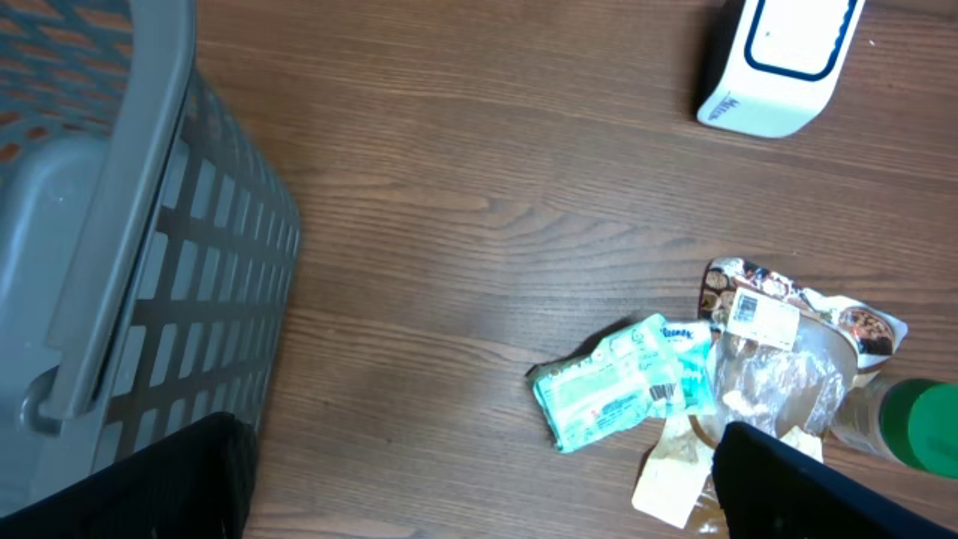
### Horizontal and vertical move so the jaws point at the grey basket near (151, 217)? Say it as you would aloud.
Eleven centimetres to the left, then two centimetres up

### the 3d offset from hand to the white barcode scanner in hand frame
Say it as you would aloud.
Twenty-four centimetres to the right, then seven centimetres up, then thirty-five centimetres forward

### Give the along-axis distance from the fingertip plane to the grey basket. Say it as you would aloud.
Eight centimetres

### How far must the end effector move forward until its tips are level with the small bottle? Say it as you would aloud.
Twenty centimetres

